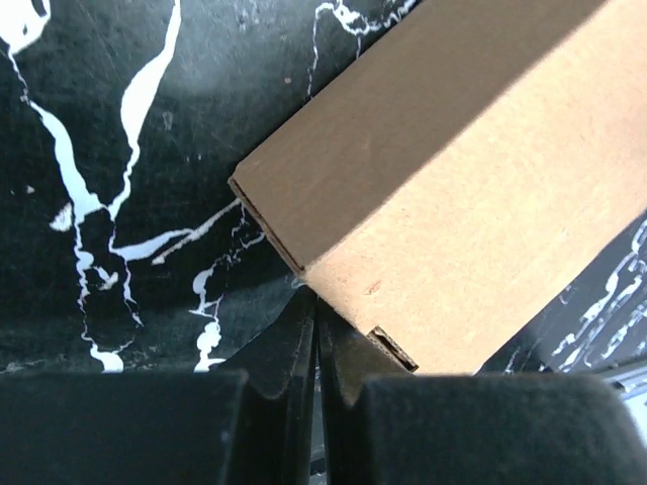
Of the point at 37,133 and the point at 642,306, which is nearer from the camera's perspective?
the point at 37,133

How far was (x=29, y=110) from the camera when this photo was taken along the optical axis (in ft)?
0.309

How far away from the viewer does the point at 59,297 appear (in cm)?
12.1

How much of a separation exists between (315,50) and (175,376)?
0.345 feet

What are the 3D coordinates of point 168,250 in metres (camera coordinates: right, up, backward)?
(-0.046, -0.002, -0.129)

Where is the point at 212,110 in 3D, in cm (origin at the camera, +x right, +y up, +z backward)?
(-2.9, 3.4, -11.4)

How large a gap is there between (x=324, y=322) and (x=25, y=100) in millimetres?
83

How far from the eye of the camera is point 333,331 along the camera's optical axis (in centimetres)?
10.3

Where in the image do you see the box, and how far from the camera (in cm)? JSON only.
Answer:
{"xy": [510, 172], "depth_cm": 10.0}

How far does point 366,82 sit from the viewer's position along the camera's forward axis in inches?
4.51

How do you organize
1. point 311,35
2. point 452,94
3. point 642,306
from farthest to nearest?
1. point 642,306
2. point 311,35
3. point 452,94

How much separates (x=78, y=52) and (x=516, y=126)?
0.095 metres

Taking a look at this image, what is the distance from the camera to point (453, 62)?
0.329ft

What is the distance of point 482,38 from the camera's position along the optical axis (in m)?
0.099

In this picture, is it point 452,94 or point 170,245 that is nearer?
point 452,94

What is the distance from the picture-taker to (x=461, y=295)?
116mm

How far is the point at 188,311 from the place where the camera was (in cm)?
14.5

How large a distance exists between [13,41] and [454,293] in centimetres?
11.3
